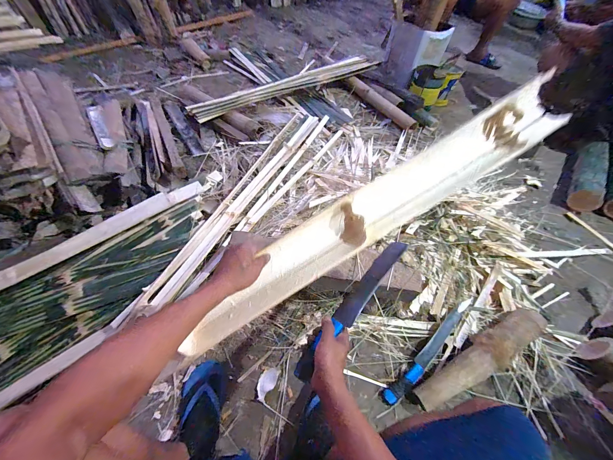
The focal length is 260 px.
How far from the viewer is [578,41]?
135.2cm

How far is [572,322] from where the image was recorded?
0.83 m

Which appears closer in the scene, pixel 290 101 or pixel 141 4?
pixel 290 101

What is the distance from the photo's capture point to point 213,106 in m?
1.42

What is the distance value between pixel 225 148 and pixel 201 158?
137 millimetres

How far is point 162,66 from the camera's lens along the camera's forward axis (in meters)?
1.87

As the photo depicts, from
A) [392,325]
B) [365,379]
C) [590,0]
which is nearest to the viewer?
[365,379]

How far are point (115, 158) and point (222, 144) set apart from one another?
458 mm

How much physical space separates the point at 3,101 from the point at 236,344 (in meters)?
1.09

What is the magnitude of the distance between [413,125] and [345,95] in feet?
1.57

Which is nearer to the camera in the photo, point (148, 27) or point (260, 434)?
point (260, 434)

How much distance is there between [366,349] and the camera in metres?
0.77

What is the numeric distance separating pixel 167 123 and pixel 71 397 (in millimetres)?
1395

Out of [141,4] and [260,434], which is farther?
[141,4]

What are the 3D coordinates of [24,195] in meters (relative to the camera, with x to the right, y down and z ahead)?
(-0.863, -0.107, 0.787)

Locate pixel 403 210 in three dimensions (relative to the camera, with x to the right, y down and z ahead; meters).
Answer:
(0.209, -0.043, 0.557)

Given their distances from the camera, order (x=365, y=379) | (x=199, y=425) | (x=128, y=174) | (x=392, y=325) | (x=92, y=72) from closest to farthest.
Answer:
1. (x=199, y=425)
2. (x=365, y=379)
3. (x=392, y=325)
4. (x=128, y=174)
5. (x=92, y=72)

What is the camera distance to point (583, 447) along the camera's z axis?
651 mm

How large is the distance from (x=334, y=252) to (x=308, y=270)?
0.07 meters

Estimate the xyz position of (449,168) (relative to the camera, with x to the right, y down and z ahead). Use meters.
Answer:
(0.312, -0.135, 0.562)

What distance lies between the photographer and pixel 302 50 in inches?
87.06

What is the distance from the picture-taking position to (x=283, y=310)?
825 millimetres

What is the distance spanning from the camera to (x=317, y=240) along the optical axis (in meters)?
0.55
